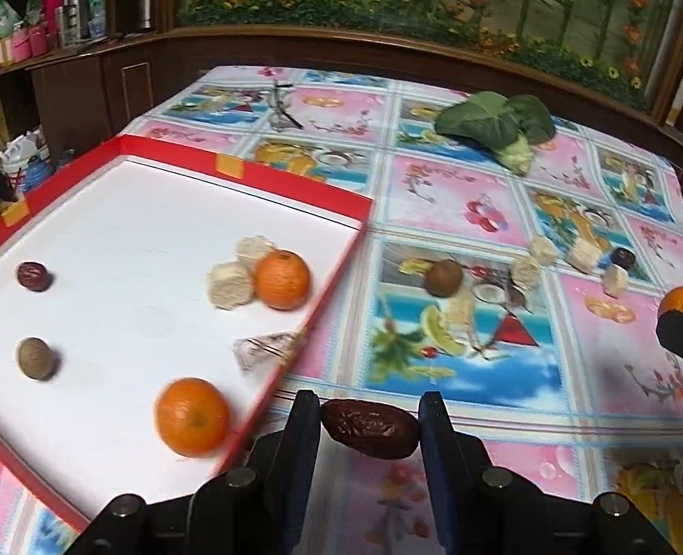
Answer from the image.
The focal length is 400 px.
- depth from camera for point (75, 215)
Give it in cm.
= 26.5
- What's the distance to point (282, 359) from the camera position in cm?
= 16.9
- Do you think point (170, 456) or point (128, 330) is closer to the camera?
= point (170, 456)
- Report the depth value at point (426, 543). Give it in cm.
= 13.9
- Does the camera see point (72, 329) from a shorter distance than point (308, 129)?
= Yep.
